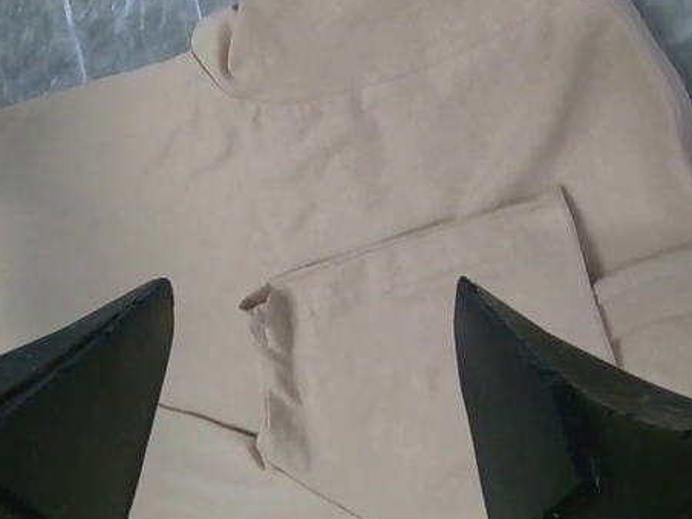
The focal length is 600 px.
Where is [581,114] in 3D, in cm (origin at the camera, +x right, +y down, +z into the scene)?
(9.3, -5.8, 23.6)

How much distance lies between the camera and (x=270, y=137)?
314mm

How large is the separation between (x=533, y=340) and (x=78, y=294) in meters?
0.392

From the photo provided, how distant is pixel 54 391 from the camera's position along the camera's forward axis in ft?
0.286

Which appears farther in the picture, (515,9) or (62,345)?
(515,9)

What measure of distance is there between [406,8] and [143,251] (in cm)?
22.8

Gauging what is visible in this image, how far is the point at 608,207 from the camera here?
0.782ft

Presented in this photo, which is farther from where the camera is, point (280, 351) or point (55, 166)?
point (55, 166)

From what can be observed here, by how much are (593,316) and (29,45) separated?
39.9cm

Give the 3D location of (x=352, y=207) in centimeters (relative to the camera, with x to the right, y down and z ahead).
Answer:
(0.3, -2.6, 29.5)

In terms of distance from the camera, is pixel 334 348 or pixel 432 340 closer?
pixel 432 340

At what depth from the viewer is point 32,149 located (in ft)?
1.393

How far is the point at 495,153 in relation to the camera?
25.6 centimetres

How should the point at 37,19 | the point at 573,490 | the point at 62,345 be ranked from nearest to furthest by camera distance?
1. the point at 573,490
2. the point at 62,345
3. the point at 37,19

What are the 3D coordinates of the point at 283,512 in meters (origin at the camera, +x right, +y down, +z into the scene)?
(-0.036, 0.147, 0.360)

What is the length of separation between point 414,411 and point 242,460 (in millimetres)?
126

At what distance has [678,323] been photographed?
9.22 inches

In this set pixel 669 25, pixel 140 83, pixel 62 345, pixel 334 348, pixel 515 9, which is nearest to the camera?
pixel 62 345

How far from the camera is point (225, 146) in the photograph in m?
0.330

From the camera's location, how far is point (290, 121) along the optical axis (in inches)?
11.88

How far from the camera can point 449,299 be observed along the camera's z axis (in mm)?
280

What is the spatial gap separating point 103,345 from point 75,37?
1.137ft

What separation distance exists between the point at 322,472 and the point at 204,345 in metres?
0.102
